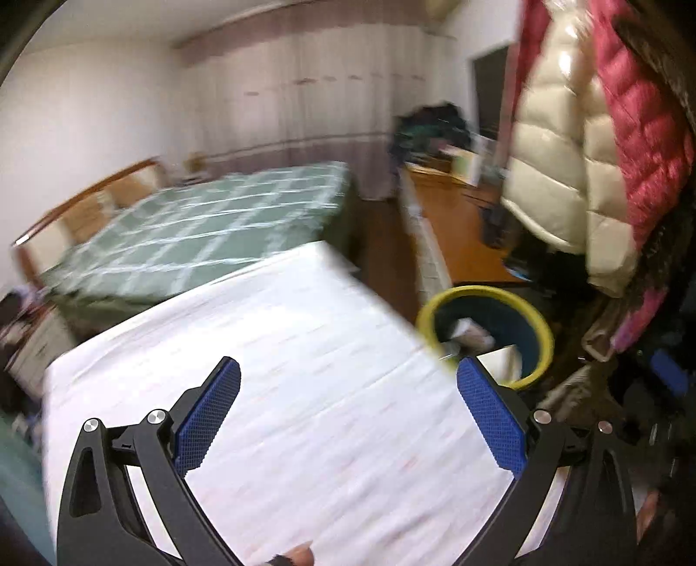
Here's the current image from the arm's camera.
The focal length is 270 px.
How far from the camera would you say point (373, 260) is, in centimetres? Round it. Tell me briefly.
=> In camera coordinates, point (373, 260) has a depth of 199 cm.
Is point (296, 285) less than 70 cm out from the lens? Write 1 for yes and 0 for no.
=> 1
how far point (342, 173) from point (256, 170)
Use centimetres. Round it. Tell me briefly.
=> Taking depth into account, point (342, 173) and point (256, 170) are 155 cm apart.
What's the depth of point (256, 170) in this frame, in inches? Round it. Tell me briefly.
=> Relative to the camera, point (256, 170) sits at a depth of 111 in.
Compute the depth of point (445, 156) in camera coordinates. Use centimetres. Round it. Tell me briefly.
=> From where the picture was taken, point (445, 156) is about 163 cm away.
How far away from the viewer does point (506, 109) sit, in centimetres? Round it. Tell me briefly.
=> The camera sees point (506, 109) at a depth of 51 cm.
